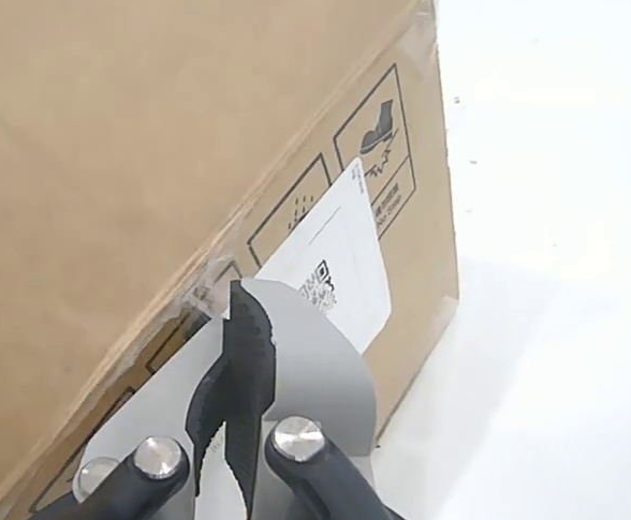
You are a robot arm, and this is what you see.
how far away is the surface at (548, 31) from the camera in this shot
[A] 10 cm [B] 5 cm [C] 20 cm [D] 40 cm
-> D
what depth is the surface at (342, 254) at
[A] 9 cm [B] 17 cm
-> B
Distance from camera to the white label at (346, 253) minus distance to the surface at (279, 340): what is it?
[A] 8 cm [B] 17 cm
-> A
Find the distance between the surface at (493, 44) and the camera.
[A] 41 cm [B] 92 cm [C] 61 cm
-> A
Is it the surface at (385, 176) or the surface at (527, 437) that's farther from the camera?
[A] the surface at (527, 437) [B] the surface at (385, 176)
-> A
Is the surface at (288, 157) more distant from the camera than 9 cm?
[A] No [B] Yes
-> B
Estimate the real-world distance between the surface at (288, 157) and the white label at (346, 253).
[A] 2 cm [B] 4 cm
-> B
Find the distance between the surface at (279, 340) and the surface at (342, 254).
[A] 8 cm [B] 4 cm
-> A
